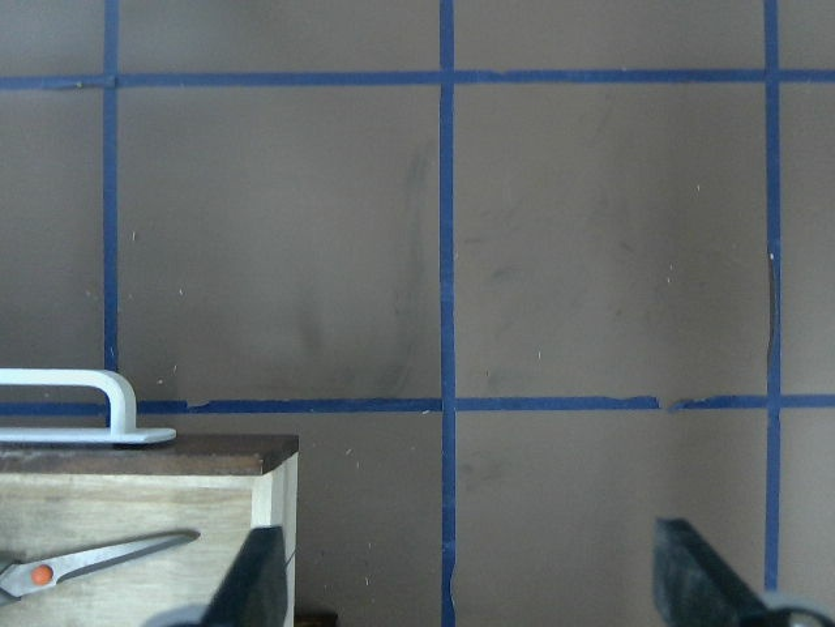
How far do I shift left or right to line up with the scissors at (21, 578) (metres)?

Left 0.224 metres.

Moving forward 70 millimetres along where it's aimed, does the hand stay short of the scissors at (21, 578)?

Yes.

